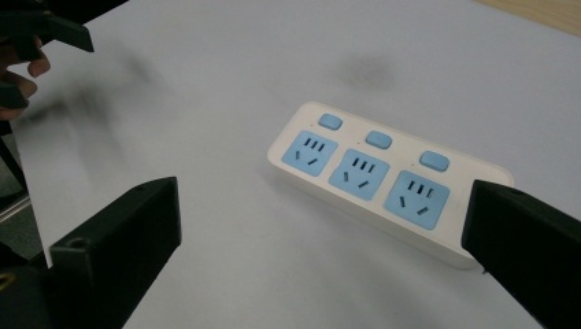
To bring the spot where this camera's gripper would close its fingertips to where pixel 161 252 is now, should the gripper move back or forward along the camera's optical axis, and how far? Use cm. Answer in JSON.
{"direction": "back", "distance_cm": 3.1}

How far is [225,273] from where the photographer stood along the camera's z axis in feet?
0.746

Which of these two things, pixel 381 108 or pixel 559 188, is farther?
pixel 381 108

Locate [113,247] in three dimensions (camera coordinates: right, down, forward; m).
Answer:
(-0.037, 0.018, 0.062)

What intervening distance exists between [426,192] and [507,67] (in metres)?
0.170

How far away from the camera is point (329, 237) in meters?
0.225

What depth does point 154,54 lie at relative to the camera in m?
0.399

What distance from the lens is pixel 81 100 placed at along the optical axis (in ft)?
1.242

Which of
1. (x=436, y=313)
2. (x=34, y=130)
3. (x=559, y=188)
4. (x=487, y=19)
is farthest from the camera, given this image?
(x=34, y=130)

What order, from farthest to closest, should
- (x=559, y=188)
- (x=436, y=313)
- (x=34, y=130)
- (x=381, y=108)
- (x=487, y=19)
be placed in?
1. (x=34, y=130)
2. (x=487, y=19)
3. (x=381, y=108)
4. (x=559, y=188)
5. (x=436, y=313)

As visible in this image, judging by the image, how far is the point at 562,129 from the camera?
231mm

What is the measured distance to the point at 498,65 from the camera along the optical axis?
0.902 ft

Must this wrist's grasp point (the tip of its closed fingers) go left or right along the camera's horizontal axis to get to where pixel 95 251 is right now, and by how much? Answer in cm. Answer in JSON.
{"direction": "left", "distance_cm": 4.6}

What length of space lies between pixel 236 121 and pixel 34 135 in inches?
10.39

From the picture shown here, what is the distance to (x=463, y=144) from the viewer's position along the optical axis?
9.51 inches

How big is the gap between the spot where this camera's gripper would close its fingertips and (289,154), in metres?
0.124

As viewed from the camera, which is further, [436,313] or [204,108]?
[204,108]

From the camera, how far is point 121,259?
0.213 feet

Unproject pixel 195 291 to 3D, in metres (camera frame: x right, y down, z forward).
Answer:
(-0.072, 0.096, 0.225)

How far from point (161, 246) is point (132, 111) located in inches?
12.45

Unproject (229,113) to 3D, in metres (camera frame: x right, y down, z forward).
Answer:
(-0.064, -0.054, 0.314)

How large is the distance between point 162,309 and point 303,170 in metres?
0.149

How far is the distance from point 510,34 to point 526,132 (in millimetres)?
119

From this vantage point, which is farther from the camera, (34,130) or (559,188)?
(34,130)

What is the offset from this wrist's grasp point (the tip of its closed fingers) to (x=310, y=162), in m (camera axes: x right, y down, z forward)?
(0.007, -0.008, 0.115)

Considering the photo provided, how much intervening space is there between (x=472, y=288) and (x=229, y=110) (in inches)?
10.19

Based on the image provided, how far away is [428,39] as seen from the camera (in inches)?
12.22
